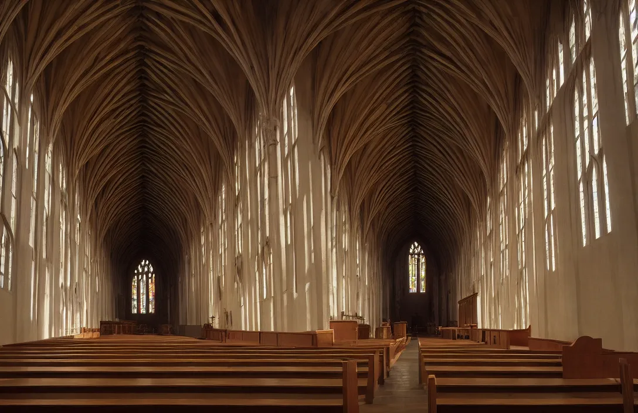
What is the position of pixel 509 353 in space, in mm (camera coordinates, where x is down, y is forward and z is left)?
(2013, 9430, -2616)

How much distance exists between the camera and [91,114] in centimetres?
2886

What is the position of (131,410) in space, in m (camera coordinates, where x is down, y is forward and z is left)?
(1.39, 4.70, 1.28)

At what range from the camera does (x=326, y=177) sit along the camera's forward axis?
2962 centimetres

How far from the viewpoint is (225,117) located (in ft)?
92.8

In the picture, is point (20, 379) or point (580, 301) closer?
point (20, 379)

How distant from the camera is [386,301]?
58812 mm

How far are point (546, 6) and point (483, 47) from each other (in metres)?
3.79

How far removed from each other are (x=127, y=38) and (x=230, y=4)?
6459 mm

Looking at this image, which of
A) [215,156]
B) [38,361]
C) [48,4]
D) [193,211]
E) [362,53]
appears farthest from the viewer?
[193,211]

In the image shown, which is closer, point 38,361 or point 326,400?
point 326,400

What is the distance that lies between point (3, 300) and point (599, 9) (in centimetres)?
1578

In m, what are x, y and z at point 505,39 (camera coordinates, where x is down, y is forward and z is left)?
(-4.71, 19.44, -5.28)

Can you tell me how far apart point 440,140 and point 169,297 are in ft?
120

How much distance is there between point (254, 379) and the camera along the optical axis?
598cm

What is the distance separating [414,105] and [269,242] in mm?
11608

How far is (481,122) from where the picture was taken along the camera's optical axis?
27.8 metres

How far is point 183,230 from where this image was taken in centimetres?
4791

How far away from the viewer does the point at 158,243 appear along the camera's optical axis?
5978 centimetres

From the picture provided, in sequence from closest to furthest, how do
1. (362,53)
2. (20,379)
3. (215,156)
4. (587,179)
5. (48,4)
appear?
(20,379) < (587,179) < (48,4) < (362,53) < (215,156)

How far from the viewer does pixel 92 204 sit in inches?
1474

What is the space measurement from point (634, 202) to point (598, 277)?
2.68 m

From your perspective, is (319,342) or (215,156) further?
(215,156)
